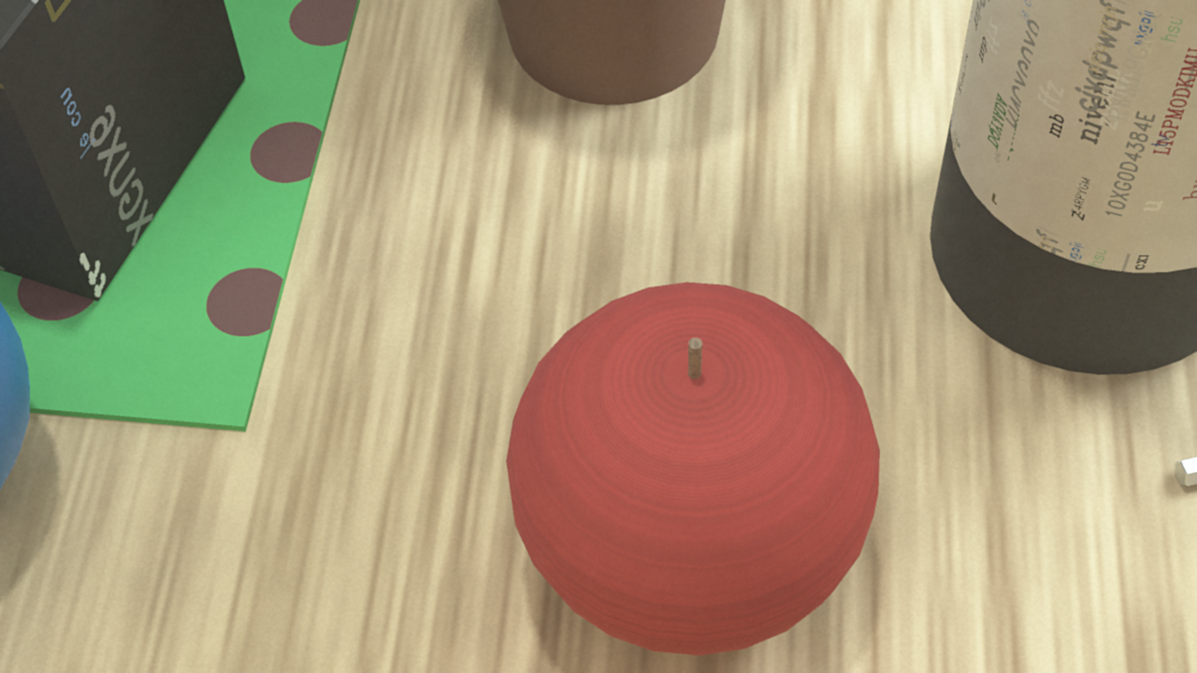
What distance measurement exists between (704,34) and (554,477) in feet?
0.531

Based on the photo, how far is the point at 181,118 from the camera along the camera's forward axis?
0.453 m

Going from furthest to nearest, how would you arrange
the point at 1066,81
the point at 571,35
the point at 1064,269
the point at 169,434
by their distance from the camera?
the point at 571,35 > the point at 169,434 > the point at 1064,269 > the point at 1066,81

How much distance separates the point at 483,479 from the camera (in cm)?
41.2

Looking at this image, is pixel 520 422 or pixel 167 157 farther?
pixel 167 157

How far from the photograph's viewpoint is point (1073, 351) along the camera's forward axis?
0.418 m

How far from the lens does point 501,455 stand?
0.416 m

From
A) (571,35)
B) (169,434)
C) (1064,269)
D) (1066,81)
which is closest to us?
(1066,81)

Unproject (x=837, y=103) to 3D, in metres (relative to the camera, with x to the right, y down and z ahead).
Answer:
(0.062, -0.060, 0.472)

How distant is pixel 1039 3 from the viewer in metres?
0.348

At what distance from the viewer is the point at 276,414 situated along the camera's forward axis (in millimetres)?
424

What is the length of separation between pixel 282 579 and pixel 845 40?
20.6 centimetres

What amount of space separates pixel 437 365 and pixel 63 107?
0.335 ft

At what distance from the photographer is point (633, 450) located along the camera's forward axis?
33.9 centimetres

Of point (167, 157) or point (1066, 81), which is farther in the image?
point (167, 157)

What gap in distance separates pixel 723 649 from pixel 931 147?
161 mm

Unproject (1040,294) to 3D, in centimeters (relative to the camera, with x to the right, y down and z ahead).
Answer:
(9.8, -0.9, 40.7)

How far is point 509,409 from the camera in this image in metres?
0.423

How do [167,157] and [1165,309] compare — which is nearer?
[1165,309]

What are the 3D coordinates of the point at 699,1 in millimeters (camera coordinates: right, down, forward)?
(25, -82, 450)

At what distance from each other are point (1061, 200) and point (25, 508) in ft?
0.778

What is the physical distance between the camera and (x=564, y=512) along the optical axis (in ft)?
1.136

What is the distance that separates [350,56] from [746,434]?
19.8 centimetres
